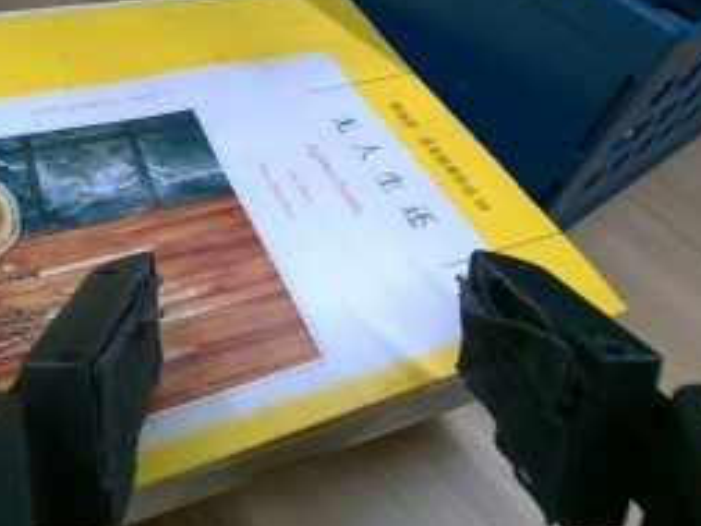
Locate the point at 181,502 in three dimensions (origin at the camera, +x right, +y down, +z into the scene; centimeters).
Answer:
(-2.8, 3.9, 9.5)

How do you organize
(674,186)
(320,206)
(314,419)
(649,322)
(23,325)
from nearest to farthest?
(23,325) < (314,419) < (320,206) < (649,322) < (674,186)

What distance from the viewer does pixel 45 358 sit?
6.3 cm

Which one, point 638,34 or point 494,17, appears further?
point 494,17

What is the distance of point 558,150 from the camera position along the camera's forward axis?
0.581 ft

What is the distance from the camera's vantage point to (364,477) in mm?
163

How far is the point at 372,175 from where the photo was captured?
15.0cm

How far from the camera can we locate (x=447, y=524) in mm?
161

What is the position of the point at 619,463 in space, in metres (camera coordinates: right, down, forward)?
(0.031, 0.023, 0.075)

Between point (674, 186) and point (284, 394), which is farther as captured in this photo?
point (674, 186)

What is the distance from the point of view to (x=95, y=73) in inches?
5.86

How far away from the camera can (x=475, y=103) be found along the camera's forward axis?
189 millimetres

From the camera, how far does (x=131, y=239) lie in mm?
105

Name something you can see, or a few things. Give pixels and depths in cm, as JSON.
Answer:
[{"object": "cover", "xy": [92, 128], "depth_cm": 13.8}]

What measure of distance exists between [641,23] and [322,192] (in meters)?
0.082

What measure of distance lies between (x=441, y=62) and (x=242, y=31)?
0.062 meters

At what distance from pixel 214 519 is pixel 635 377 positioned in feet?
0.365

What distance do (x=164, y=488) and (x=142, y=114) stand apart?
9.4 centimetres
